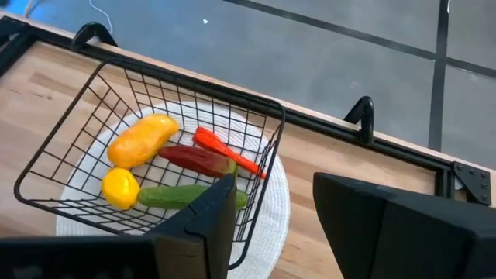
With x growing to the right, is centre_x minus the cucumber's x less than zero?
no
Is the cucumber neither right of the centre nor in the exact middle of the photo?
yes
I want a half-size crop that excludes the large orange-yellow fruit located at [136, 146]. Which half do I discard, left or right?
left
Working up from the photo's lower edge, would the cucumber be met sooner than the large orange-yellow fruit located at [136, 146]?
yes
